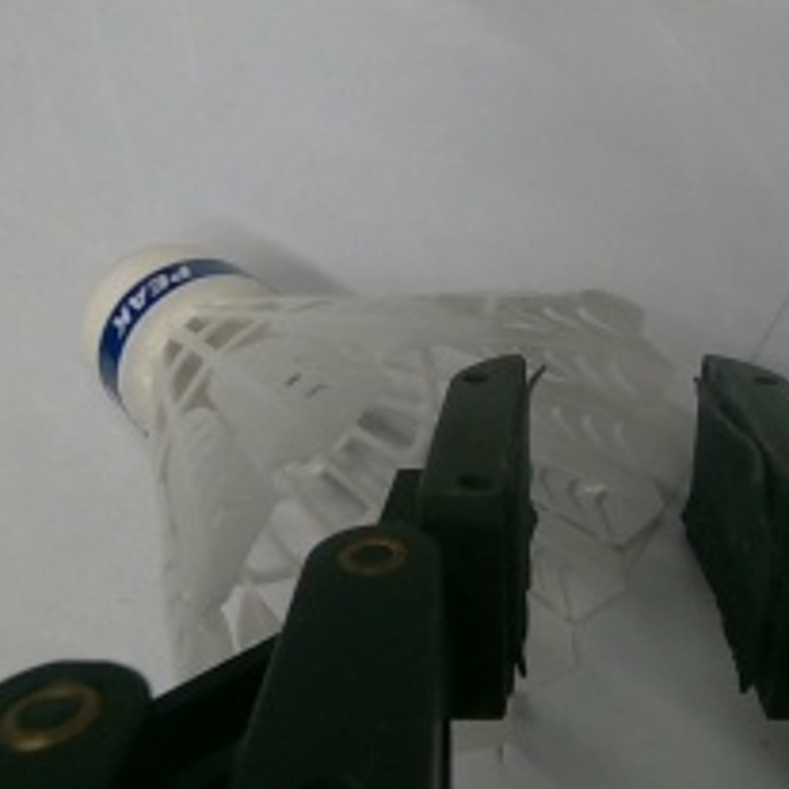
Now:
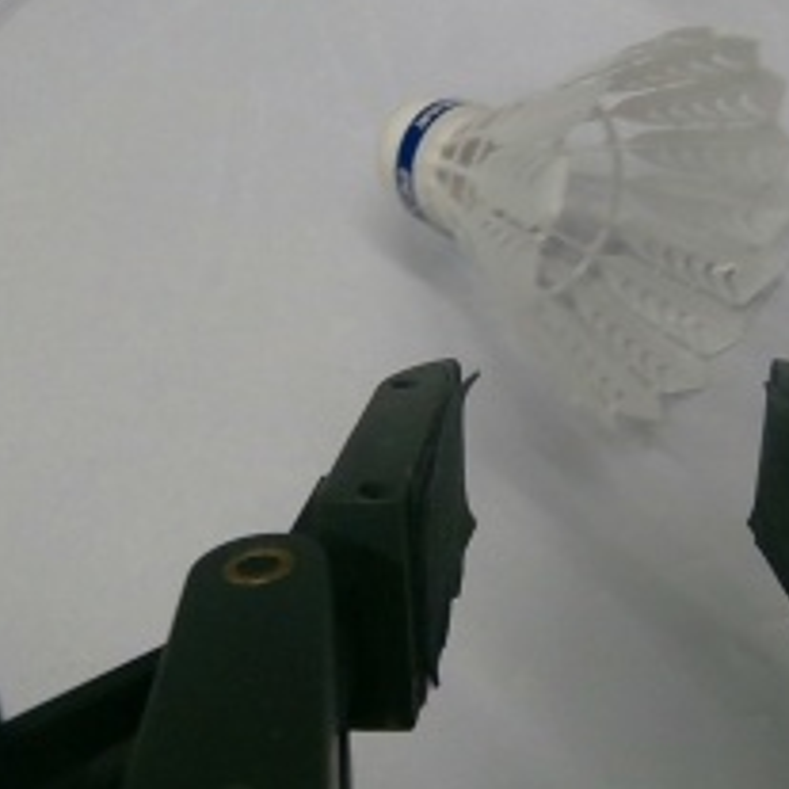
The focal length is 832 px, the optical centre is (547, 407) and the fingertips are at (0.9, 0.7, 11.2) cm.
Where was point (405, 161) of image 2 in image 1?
[113, 344]
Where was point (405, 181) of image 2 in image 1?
[110, 369]
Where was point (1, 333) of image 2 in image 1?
out of view
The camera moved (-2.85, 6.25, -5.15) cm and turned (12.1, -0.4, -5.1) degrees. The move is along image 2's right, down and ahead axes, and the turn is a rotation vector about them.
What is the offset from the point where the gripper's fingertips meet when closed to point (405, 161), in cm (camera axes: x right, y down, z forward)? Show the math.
Same point in image 1: (113, 344)
Lens distortion: small
Corrected for the turn = (113, 344) rotated by (-12.1, 0.4, 5.1) degrees = (119, 482)
Shift in y = 482 − 161 = 321 px
Pixels from centre = 482 − 407 = 75 px
Depth = (focal length × move down − pixels from centre × move ahead) ÷ shift = (832 × 6.25 − 75 × (-5.15)) ÷ 321 = (5200 − (-386.25)) ÷ 321 = 5586.25 ÷ 321 = 17.4 cm
Right of the camera = (x − centre x) × depth ÷ focal length = (405 − 547) × 17.4 ÷ 832 = -3.0 cm
Down from the camera = (y − centre y) × depth ÷ focal length = (161 − 407) × 17.4 ÷ 832 = -5.1 cm
Offset = (right, down, depth) − fingertips = (-3.0, -5.1, 17.4) − (0.9, 0.7, 11.2) = (-3.9, -5.8, 6.2) cm
Would closing now pinch that exact spot? no
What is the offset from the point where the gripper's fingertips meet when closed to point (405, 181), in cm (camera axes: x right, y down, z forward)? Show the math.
Same point in image 1: (110, 369)
Lens distortion: small
Corrected for the turn = (110, 369) rotated by (-12.1, 0.4, 5.1) degrees = (111, 507)
Shift in y = 507 − 181 = 326 px
Pixels from centre = 507 − 407 = 100 px
Depth = (focal length × move down − pixels from centre × move ahead) ÷ shift = (832 × 6.25 − 100 × (-5.15)) ÷ 326 = (5200 − (-515)) ÷ 326 = 5715 ÷ 326 = 17.5 cm
Right of the camera = (x − centre x) × depth ÷ focal length = (405 − 547) × 17.5 ÷ 832 = -3.0 cm
Down from the camera = (y − centre y) × depth ÷ focal length = (181 − 407) × 17.5 ÷ 832 = -4.8 cm
Offset = (right, down, depth) − fingertips = (-3.0, -4.8, 17.5) − (0.9, 0.7, 11.2) = (-3.9, -5.5, 6.3) cm
Would closing now pinch that exact spot? no
